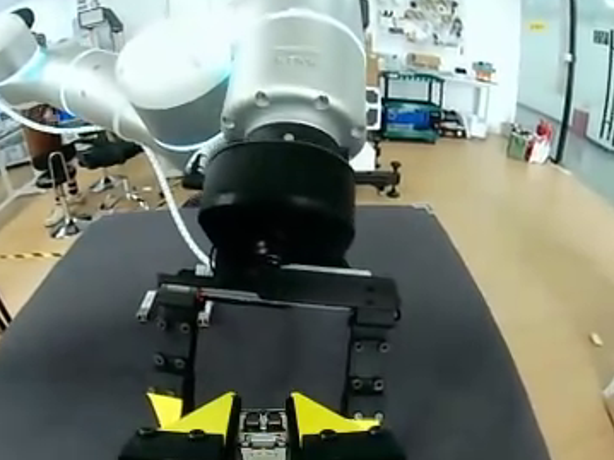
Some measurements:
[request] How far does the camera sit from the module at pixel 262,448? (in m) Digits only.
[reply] 0.097
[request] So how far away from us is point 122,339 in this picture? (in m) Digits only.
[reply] 0.387
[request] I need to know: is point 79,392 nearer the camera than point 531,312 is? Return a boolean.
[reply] True
